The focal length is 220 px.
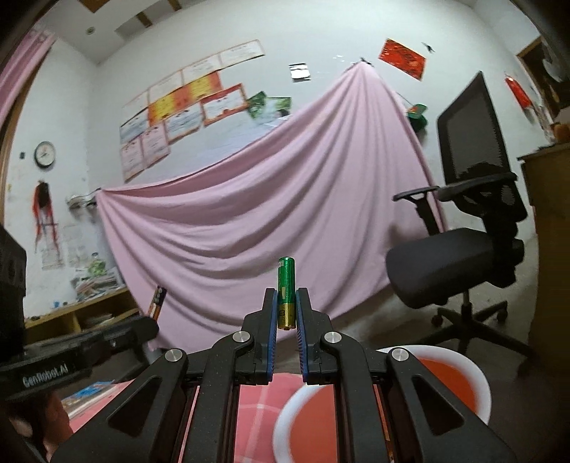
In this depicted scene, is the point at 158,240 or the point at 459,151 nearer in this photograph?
the point at 459,151

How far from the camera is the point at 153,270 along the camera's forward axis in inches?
41.02

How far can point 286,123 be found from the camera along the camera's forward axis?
39.93 inches

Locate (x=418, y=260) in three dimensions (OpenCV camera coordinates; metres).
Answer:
(0.418, 0.069, 0.576)

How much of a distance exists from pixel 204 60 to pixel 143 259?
4.540 ft

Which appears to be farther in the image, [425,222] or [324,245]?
[324,245]

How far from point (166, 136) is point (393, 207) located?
1353 millimetres

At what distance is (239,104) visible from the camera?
107.2 cm

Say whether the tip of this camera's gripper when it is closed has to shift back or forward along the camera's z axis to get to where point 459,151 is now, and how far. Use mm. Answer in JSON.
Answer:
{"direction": "forward", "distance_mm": 455}

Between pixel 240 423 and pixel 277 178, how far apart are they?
97.0 cm

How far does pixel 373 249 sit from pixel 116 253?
141.4 centimetres

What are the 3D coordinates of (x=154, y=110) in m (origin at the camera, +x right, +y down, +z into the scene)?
(-0.870, -0.865, 1.119)

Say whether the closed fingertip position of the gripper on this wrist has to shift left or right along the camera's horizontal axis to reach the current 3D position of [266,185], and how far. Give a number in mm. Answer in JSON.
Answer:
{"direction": "left", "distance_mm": 76}

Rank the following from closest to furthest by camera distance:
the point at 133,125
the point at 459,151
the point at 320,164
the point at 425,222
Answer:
the point at 459,151 → the point at 425,222 → the point at 320,164 → the point at 133,125

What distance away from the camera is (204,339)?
3.346 ft

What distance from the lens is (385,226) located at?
0.960m

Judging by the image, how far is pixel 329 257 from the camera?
100.2 cm

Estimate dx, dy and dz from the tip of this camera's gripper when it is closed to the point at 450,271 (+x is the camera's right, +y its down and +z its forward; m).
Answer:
(0.405, 0.045, 0.281)

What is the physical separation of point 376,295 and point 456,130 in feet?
2.906

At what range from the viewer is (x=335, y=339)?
0.073 metres

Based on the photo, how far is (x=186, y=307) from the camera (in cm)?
104.2

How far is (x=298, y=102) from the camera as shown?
1.045m

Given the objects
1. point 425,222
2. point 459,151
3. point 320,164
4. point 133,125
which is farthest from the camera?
point 133,125

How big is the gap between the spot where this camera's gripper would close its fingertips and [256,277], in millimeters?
947

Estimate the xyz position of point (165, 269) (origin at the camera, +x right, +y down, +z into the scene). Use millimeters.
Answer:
(-630, 174, 1052)

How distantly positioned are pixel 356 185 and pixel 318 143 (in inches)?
11.07

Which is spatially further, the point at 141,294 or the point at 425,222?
the point at 141,294
